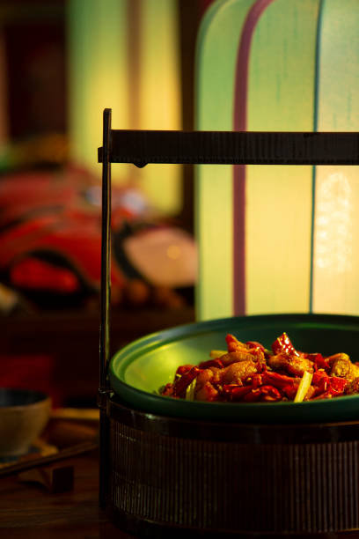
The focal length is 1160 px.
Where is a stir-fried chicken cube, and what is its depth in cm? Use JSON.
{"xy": [290, 364], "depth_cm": 92.5}
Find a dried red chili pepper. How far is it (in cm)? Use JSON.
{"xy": [277, 380], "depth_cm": 89.9}
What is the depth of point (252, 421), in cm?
82.8
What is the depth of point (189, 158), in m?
0.829
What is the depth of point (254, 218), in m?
1.185
